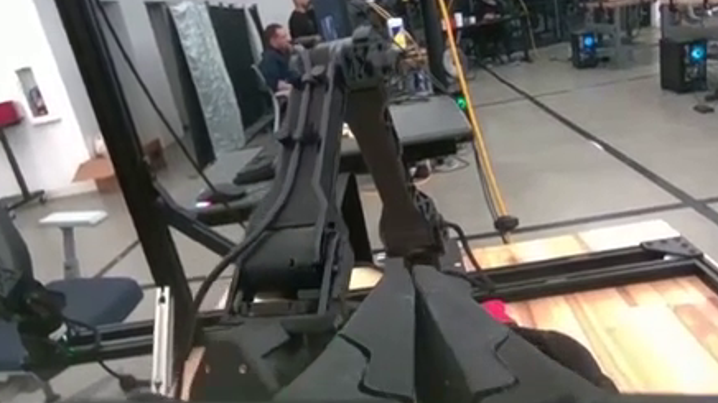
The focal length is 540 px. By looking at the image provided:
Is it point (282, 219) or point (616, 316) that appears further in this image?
point (616, 316)

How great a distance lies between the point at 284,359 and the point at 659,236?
28.17 inches

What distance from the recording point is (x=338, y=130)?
44.7 centimetres

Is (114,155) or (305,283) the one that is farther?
(114,155)

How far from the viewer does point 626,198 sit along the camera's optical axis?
3.088 m

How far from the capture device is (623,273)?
0.735 meters

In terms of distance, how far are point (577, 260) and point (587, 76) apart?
6.317 m

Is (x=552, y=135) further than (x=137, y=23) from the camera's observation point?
No

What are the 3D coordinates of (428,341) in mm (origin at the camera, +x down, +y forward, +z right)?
(22, 83, 11)

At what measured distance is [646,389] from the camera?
1.800ft

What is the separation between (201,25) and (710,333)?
5554 millimetres

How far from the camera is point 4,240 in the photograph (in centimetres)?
186.9

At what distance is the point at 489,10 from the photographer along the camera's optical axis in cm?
633.0

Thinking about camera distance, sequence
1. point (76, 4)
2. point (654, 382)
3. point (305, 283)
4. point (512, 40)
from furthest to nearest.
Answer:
point (512, 40) → point (76, 4) → point (654, 382) → point (305, 283)

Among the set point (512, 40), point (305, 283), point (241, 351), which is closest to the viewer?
point (241, 351)

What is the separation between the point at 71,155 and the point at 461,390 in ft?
20.836

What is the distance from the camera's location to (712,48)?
4.856m

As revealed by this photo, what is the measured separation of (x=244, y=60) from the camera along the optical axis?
230.28 inches

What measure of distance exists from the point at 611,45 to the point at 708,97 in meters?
2.166

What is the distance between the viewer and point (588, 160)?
149.39 inches

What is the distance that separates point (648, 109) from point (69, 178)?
5.728m

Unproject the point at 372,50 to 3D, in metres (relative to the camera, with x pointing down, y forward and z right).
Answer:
(-0.147, 0.515, 0.013)

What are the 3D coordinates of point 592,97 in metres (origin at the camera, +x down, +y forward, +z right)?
(-1.053, 5.384, 2.365)
